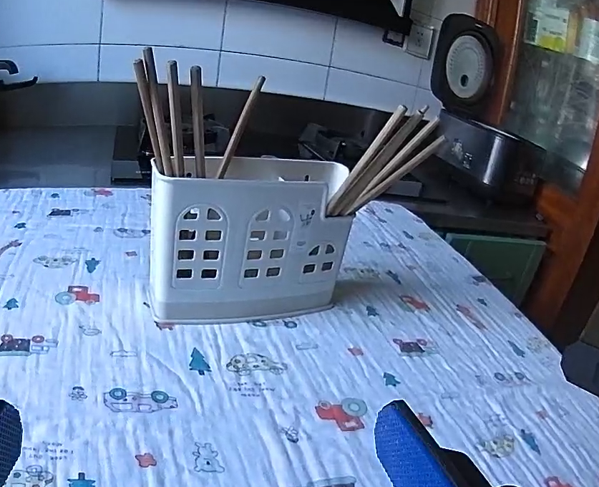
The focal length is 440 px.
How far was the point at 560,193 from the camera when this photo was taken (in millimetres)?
1122

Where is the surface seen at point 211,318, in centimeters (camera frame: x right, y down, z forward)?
(-8.4, 7.2, 41.3)

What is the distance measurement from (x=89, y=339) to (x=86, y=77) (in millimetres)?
957

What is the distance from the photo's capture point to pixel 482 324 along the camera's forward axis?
52.6 centimetres

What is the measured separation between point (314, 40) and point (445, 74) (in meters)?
0.40

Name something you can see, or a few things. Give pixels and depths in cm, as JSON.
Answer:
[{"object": "white utensil caddy", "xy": [248, 255], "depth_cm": 39.7}, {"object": "chopsticks", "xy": [177, 119], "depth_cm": 30.8}]

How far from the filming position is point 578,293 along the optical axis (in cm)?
111.5

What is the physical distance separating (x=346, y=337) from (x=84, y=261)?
30.3cm

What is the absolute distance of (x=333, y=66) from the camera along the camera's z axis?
127.2cm

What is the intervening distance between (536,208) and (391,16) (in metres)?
0.70

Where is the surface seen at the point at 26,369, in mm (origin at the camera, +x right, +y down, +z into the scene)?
(-219, 102, 299)

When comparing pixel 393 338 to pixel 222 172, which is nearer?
pixel 222 172

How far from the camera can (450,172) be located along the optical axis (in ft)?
3.96

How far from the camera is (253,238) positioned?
1.282ft

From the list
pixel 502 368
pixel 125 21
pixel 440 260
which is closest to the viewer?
pixel 502 368

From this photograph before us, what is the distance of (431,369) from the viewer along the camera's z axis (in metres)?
0.42

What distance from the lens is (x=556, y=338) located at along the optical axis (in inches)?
46.40

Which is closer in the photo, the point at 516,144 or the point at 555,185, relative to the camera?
the point at 516,144
